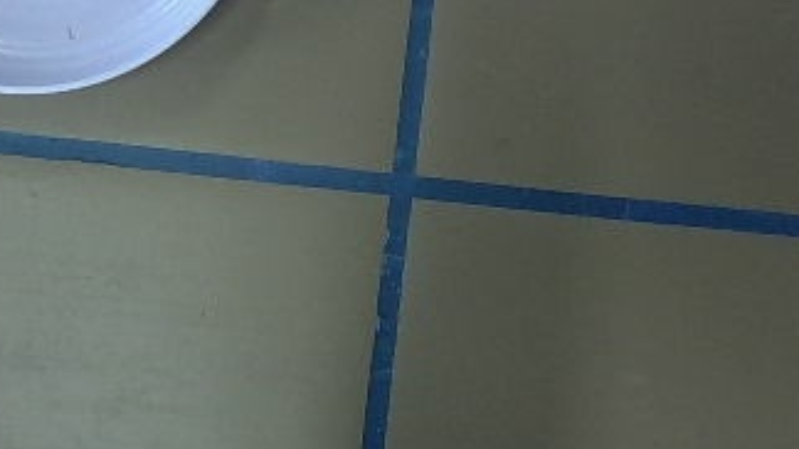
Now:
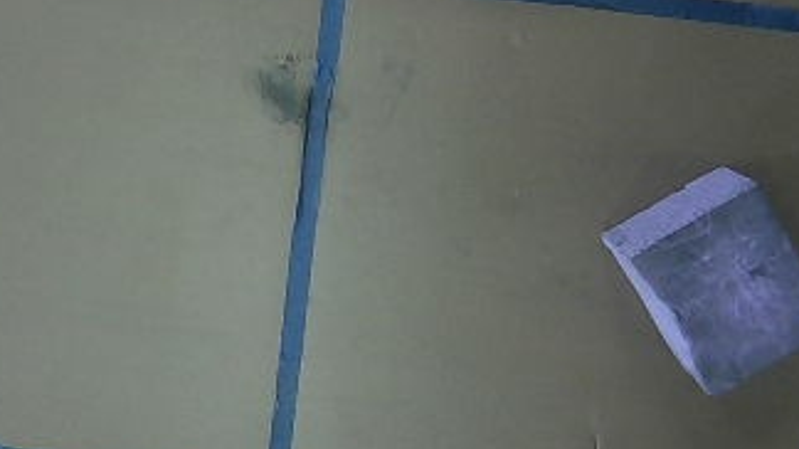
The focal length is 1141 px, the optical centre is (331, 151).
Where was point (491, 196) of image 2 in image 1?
[3, 354]
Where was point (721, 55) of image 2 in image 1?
[225, 209]
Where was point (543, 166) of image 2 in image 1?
[54, 322]
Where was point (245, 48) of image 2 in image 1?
out of view
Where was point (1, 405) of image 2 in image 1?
out of view
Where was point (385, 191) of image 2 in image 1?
out of view
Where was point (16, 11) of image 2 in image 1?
out of view
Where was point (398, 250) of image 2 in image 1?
out of view
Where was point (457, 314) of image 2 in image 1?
out of view
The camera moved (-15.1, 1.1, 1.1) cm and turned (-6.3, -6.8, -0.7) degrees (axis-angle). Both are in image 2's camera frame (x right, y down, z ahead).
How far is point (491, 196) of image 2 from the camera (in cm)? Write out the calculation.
In image 1: (3, 354)
Lens distortion: small
Corrected for the turn = (3, 354) rotated by (6.3, 6.8, 0.7) degrees = (147, 220)
Parallax in x = 147 − 491 = -344 px
Pixels from centre = 147 − 331 = -184 px
Depth = (focal length × move right − pixels from centre × move ahead) ÷ parallax = (1141 × (-15.1) − (-184) × 1.1) ÷ (-344) = (-17229.1 − (-202.4)) ÷ (-344) = -17026.7 ÷ (-344) = 49.5 cm
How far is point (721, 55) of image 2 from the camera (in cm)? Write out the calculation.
In image 1: (225, 209)
Lens distortion: small
Corrected for the turn = (225, 209) rotated by (6.3, 6.8, 0.7) degrees = (361, 83)
Parallax in x = 361 − 721 = -360 px
Pixels from centre = 361 − 331 = 30 px
Depth = (focal length × move right − pixels from centre × move ahead) ÷ parallax = (1141 × (-15.1) − 30 × 1.1) ÷ (-360) = (-17229.1 − 33) ÷ (-360) = -17262.1 ÷ (-360) = 48.0 cm
